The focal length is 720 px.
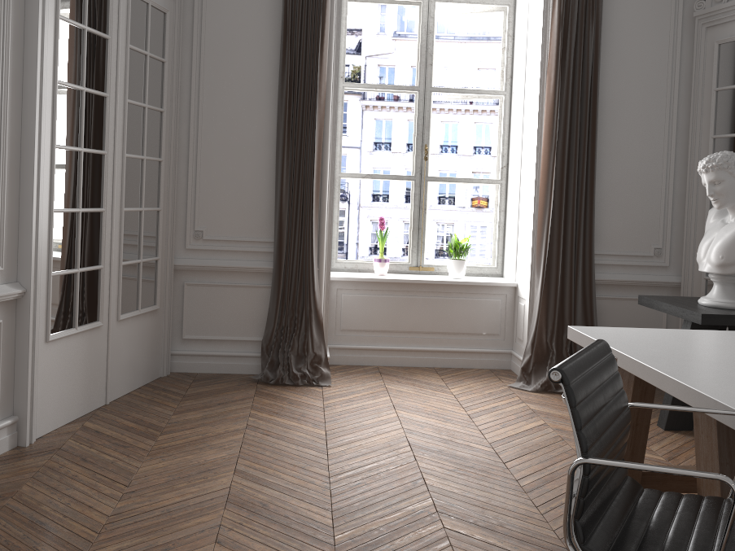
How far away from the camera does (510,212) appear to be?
585 centimetres

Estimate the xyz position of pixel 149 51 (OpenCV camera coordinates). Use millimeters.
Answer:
(-1398, -1432, 4483)

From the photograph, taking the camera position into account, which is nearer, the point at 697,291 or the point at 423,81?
the point at 697,291

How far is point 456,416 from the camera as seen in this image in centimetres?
447

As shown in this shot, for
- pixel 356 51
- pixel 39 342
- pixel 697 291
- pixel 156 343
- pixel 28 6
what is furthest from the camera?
pixel 356 51

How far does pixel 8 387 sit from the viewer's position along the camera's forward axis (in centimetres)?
355

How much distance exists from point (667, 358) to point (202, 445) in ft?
7.48

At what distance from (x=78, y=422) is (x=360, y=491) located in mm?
1731

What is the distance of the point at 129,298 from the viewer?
4.53m

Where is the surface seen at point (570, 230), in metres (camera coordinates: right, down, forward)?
(1.46, -0.32, 5.20)

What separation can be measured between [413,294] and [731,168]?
2.42m

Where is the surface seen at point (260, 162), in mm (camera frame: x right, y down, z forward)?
(-768, -814, 5117)

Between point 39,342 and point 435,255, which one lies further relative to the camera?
point 435,255

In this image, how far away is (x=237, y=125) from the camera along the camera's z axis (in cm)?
507

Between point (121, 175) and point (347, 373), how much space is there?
219 centimetres

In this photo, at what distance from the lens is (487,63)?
8600 millimetres

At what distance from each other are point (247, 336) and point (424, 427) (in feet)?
5.34

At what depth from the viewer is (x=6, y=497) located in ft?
9.95

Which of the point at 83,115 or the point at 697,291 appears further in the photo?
the point at 697,291

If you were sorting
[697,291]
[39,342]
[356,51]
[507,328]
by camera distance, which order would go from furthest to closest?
1. [356,51]
2. [507,328]
3. [697,291]
4. [39,342]

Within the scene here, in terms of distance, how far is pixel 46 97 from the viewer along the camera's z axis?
3540 mm

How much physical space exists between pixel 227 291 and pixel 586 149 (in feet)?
9.13

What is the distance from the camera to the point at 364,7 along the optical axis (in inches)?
334
